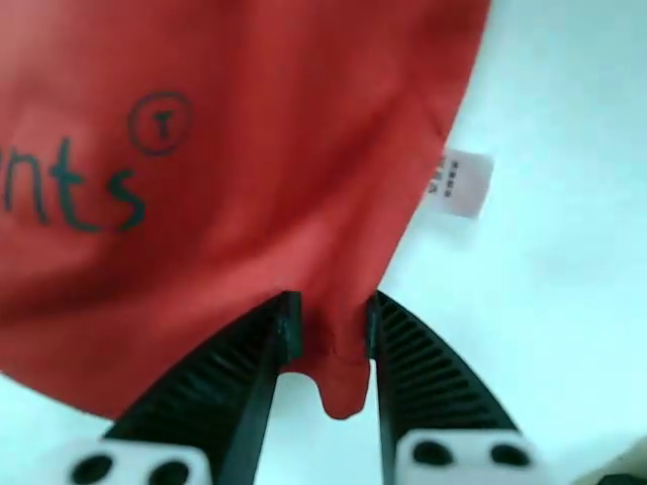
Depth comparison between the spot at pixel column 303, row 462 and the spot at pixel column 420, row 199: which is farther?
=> spot at pixel column 303, row 462
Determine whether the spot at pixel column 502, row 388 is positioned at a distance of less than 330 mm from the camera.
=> Yes
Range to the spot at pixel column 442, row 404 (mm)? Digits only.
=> 88
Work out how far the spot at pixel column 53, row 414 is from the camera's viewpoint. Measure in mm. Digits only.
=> 171
